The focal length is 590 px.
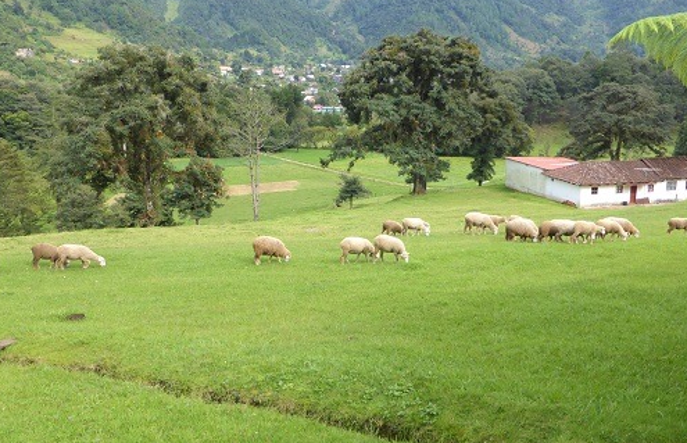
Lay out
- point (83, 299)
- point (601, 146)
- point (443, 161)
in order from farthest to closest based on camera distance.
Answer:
point (601, 146) > point (443, 161) > point (83, 299)

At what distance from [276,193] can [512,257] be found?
174 ft

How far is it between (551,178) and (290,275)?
34492 millimetres

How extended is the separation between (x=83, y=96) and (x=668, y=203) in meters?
42.4

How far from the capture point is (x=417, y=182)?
51080 millimetres

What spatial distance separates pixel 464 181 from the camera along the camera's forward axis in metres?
73.9

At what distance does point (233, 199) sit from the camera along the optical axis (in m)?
70.5

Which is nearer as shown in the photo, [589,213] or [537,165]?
[589,213]

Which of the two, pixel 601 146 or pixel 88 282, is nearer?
pixel 88 282

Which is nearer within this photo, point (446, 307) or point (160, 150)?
point (446, 307)

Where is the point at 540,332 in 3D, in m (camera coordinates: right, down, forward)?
(4.27, 2.39, 12.67)

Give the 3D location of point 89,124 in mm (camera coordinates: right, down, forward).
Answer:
(-15875, -6107, 37123)

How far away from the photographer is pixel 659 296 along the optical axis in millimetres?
14409

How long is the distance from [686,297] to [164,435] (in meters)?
12.2

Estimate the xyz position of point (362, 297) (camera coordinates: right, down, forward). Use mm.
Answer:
(559, 2142, 16664)

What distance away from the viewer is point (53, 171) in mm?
51447

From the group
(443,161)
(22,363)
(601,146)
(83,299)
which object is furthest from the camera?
(601,146)

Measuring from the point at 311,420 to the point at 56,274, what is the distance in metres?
15.6

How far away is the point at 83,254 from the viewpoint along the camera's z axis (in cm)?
2292

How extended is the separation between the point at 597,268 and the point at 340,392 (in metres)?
11.3

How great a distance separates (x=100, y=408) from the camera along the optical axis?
34.6ft

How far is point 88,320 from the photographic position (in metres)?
16.0

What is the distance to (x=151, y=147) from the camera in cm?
3951
